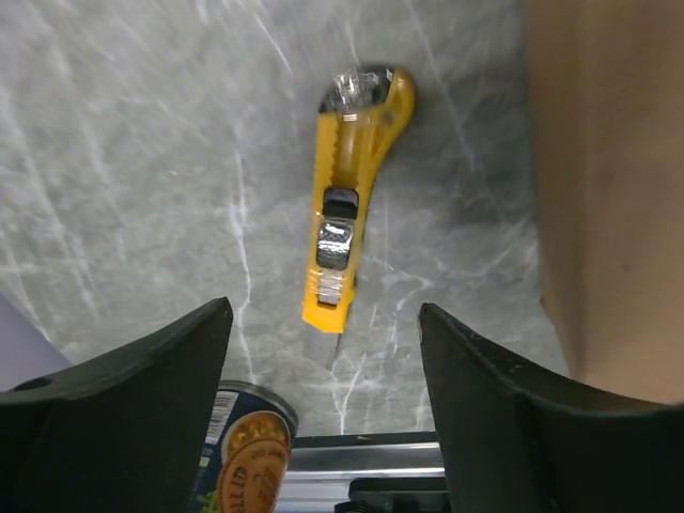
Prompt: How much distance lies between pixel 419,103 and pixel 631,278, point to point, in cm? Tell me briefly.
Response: Roughly 8.9cm in a straight line.

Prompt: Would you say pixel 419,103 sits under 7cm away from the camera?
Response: no

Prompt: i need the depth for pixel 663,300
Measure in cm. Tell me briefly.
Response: 10.7cm.

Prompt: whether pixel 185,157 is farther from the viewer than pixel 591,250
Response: yes

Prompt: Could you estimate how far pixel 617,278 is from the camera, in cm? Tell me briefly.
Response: Around 10.6cm.

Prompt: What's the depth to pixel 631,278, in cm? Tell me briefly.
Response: Looks like 10.5cm.

